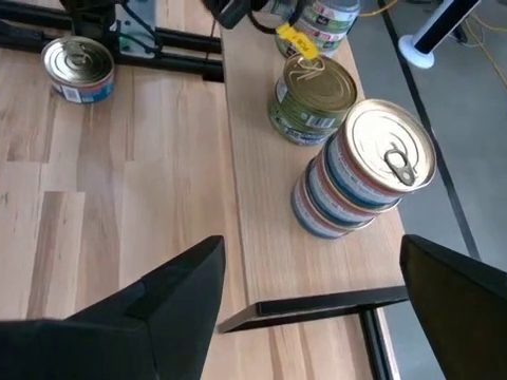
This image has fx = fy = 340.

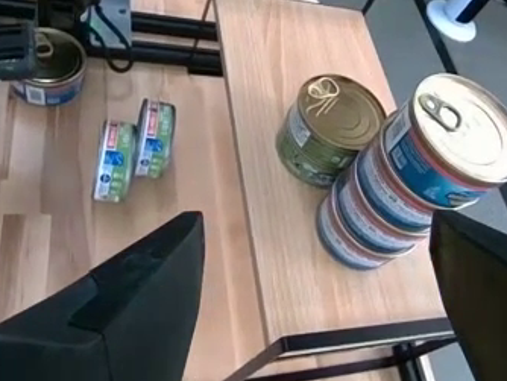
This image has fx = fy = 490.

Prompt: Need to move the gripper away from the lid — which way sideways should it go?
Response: Left.

